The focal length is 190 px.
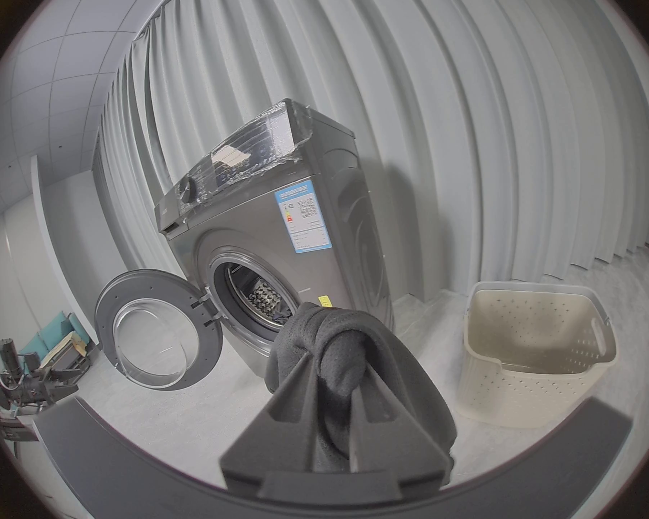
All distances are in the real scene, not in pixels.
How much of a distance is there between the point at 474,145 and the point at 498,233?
0.39 m

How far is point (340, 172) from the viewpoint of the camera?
0.35 metres

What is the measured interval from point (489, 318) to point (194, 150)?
5.304 feet

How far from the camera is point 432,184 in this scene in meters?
0.69

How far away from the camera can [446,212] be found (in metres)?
0.72

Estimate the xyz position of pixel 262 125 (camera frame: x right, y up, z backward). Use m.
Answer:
(-0.096, 0.202, -0.237)

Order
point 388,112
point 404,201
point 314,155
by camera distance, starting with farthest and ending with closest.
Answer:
point 404,201
point 388,112
point 314,155

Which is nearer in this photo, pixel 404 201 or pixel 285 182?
pixel 285 182

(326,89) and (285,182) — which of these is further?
(326,89)

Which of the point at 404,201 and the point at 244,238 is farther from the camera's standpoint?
the point at 404,201

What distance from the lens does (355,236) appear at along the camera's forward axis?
375 mm

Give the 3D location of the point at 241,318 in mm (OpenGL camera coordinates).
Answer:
(-278, -201, -590)

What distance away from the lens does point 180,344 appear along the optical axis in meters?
0.50

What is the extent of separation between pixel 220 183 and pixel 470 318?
25.03 inches

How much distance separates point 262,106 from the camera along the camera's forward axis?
0.72 metres

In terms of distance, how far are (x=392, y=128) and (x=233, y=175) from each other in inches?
24.85

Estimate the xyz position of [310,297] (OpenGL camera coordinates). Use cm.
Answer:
(-2.8, -7.7, -37.3)

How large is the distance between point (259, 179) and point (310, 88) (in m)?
0.74

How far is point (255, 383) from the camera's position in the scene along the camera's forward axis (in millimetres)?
765

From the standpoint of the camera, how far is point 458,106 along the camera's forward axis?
1.491ft

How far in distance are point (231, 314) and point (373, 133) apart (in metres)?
0.88

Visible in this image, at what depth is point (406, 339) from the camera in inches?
29.41

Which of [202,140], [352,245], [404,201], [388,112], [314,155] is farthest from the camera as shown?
[202,140]
